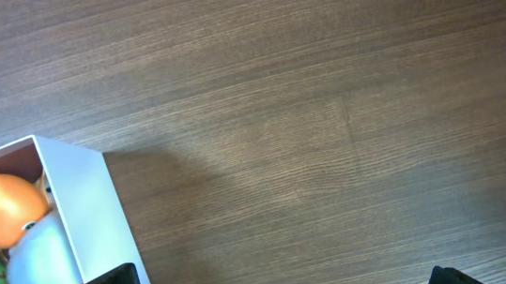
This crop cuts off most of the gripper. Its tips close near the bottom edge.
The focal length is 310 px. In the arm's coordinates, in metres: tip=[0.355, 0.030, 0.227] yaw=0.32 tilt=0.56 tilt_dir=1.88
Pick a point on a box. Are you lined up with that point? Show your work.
Box: pixel (109, 251)
Spot straight below the gripper: (291, 229)
Gap right in the image ≈ -0.166 m
Gap up in the image ≈ -0.019 m
Image right, in the arm's axes = (cos(yaw), sin(yaw)) = (cos(0.32), sin(0.32)) = (0.949, 0.315)
Image up, in the arm's axes = (-sin(yaw), cos(yaw)) = (-0.315, 0.949)
Move = gap right × image right + gap up × image up = -0.166 × (0.949, 0.315) + (-0.019) × (-0.315, 0.949) = (-0.152, -0.070) m
Goal = tip + move = (0.355, 0.030) + (-0.152, -0.070) = (0.203, -0.040) m
Distance to move = √((-0.152)² + (-0.070)²) = 0.167 m
Lined up (within 0.02 m)? 0.167 ≥ 0.02, so no
